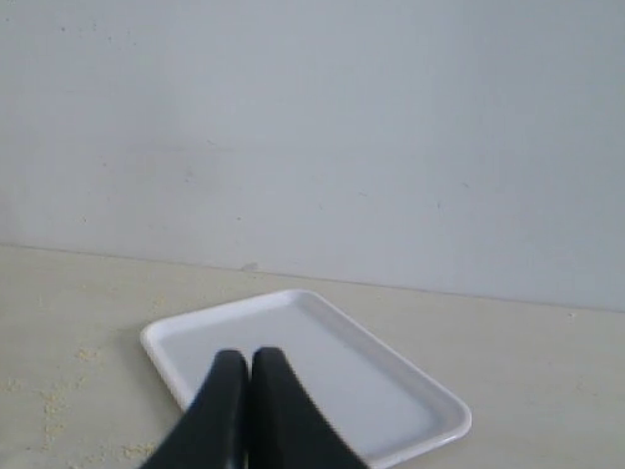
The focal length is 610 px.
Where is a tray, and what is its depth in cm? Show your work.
Pixel: (356, 372)
Opposite edges: (158, 320), (470, 424)
Apparent span = √((470 - 158)² + (424 - 320)²) = 329 px
True span ≈ 29.5 cm
Distance from the camera = focal length · true span / apparent span = 610 · 29.5 / 329 = 54.7 cm
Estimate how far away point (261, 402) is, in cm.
9.4
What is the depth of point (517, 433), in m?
0.460
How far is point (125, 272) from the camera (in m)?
0.737
